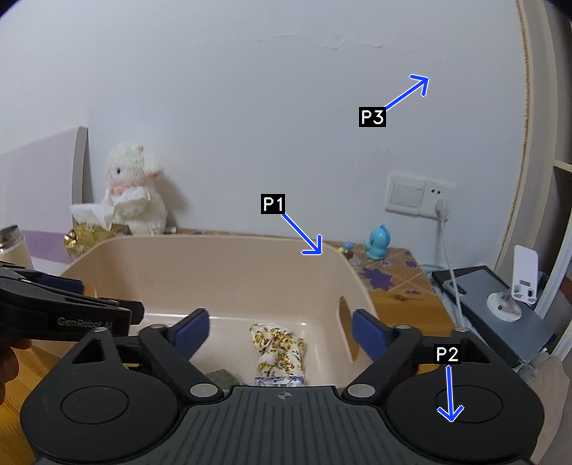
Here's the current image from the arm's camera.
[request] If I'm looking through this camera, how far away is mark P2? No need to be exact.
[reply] Roughly 4 cm
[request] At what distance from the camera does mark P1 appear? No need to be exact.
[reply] Roughly 31 cm
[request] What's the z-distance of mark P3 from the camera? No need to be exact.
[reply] Roughly 44 cm
